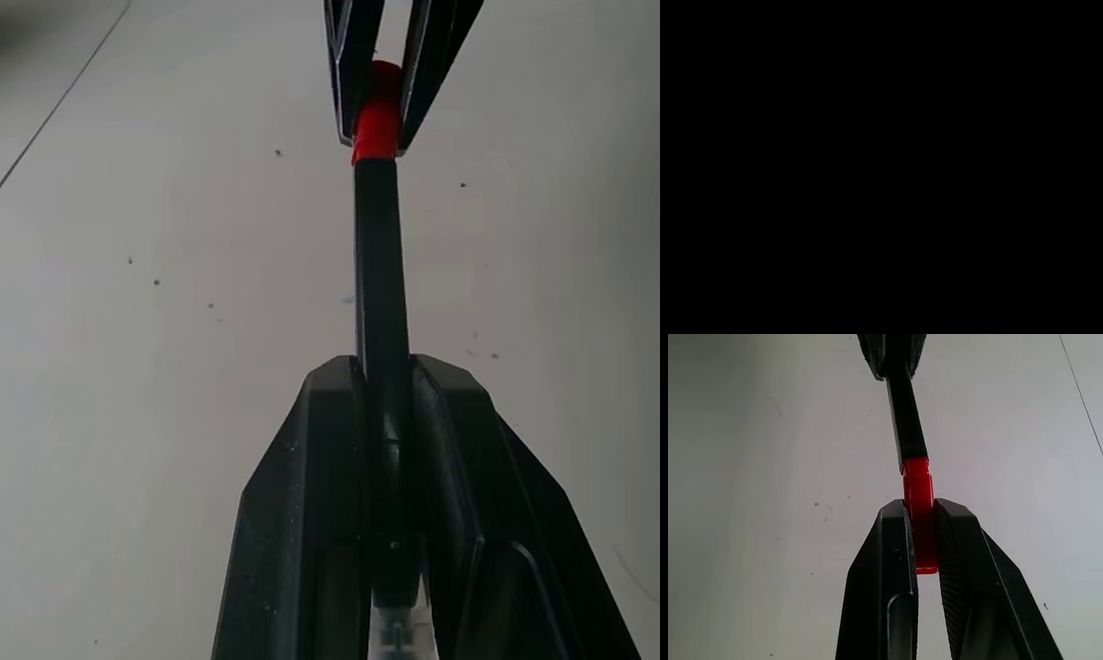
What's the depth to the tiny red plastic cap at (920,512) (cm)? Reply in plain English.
Estimated at 9 centimeters.
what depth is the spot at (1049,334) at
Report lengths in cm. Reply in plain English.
The spot at (1049,334) sits about 33 centimeters away.
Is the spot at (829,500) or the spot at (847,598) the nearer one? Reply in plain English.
The spot at (847,598) is closest.
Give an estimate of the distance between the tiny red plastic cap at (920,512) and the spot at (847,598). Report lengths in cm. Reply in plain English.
Approximately 4 centimeters.
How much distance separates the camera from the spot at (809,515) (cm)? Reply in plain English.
I'd say 17 centimeters.
